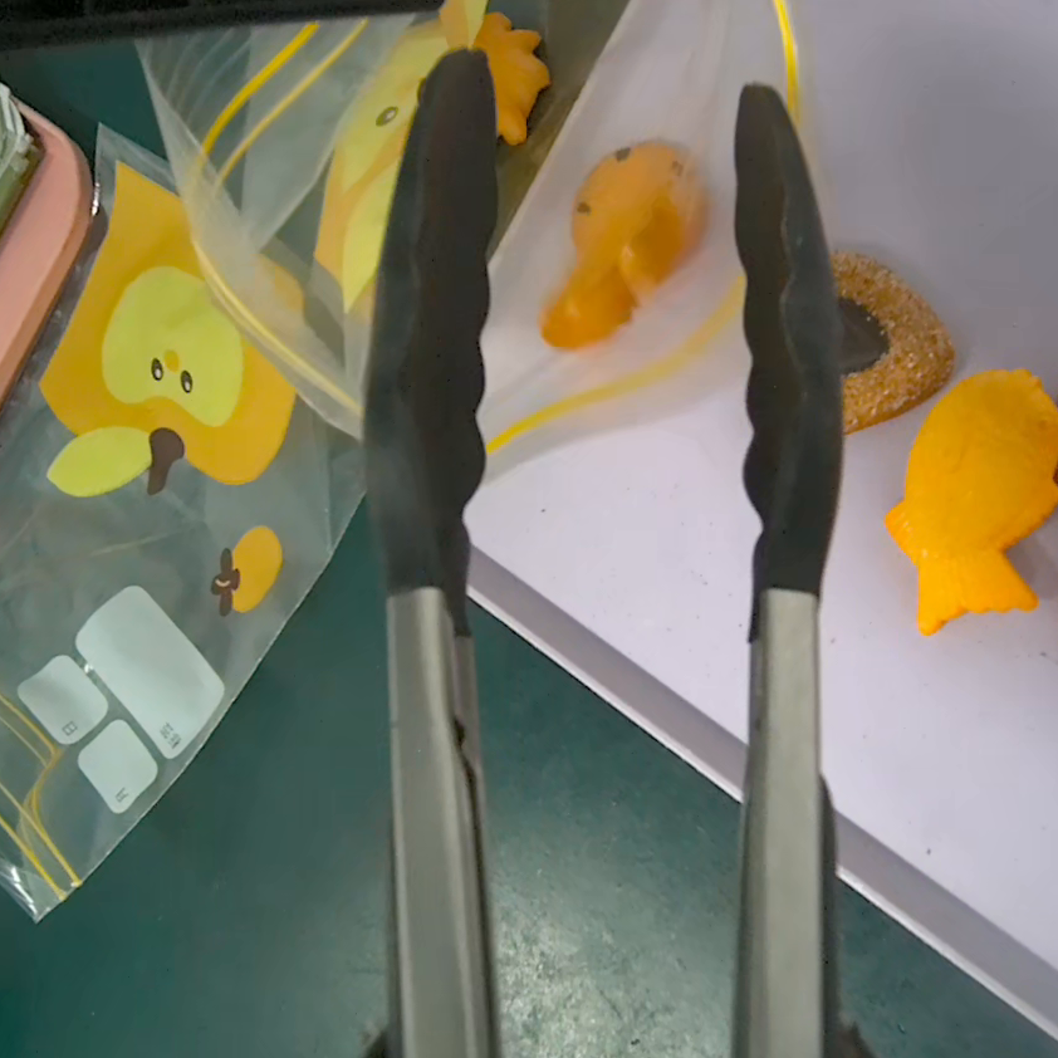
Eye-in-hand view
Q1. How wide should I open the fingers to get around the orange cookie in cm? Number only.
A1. 3

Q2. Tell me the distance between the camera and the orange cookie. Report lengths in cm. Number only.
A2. 26

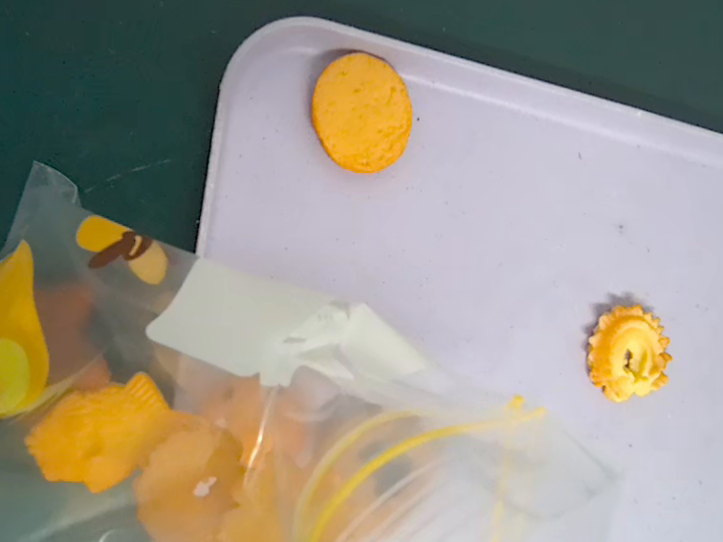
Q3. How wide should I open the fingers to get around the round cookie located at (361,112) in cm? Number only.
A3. 4

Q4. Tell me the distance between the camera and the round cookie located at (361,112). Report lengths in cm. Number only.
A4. 25

